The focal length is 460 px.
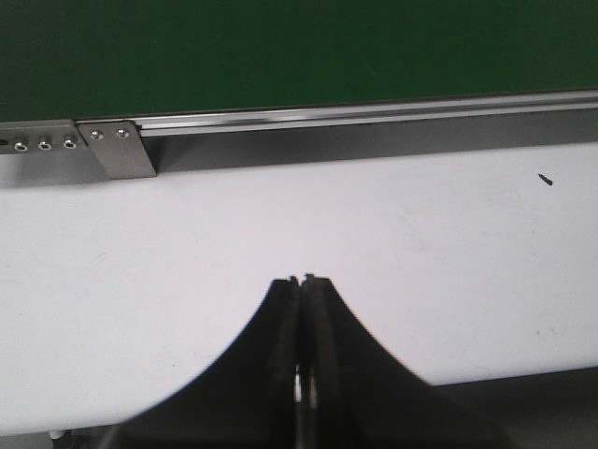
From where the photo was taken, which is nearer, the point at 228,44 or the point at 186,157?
the point at 228,44

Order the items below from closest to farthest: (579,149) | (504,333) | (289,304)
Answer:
(289,304), (504,333), (579,149)

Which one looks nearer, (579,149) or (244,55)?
(244,55)

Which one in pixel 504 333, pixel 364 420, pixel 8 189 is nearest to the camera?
pixel 364 420

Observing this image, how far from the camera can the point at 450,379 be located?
0.964 ft

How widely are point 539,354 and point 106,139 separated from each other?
313mm

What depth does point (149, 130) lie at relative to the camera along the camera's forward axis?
0.968 feet

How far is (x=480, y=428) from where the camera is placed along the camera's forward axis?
57 millimetres

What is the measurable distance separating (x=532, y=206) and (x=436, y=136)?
9.0cm

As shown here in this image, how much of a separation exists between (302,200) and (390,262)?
7.8cm

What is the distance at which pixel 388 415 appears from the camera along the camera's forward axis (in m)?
0.06

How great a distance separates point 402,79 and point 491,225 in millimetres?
129

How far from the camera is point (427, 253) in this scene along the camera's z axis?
330mm

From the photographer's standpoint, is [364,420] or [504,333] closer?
[364,420]

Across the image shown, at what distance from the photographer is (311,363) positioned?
0.280 feet

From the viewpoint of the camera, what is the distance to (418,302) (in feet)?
1.03

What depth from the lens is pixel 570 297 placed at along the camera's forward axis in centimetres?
32.0

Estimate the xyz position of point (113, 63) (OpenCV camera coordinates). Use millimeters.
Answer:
(-121, -92, 301)

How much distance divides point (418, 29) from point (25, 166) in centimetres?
30.2

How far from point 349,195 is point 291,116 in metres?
0.08

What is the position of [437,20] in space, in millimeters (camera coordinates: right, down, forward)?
(99, -132, 332)

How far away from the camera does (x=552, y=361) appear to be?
11.87 inches

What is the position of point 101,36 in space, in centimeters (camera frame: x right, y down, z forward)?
(-13.3, -11.2, 30.9)
